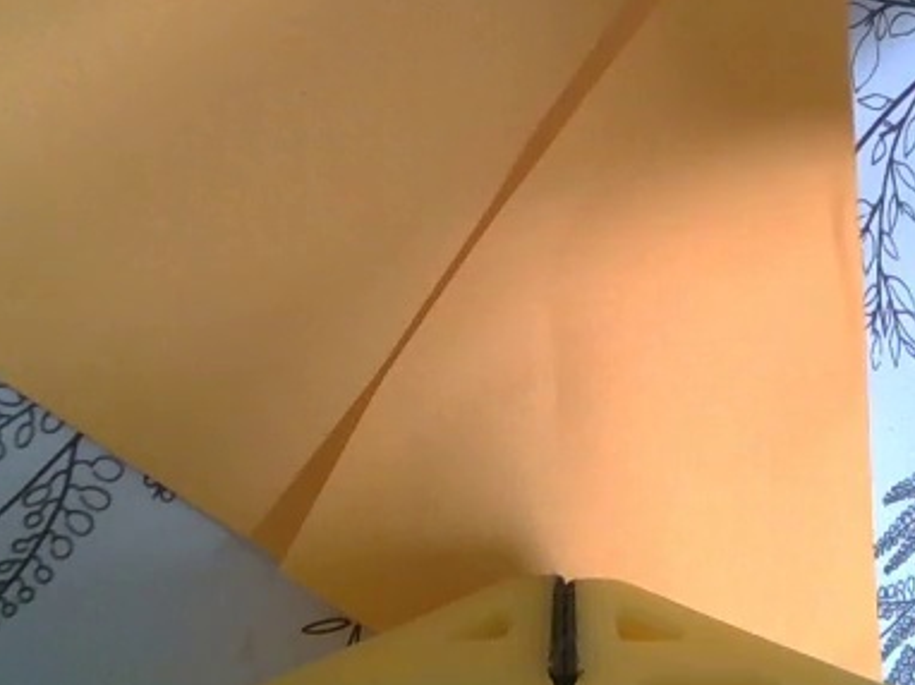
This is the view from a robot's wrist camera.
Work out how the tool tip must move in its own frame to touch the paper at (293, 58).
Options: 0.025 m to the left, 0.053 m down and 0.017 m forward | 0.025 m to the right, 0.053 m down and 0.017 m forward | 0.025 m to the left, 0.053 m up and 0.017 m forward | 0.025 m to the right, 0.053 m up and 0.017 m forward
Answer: 0.025 m to the left, 0.053 m up and 0.017 m forward
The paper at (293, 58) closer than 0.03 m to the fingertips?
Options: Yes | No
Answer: No
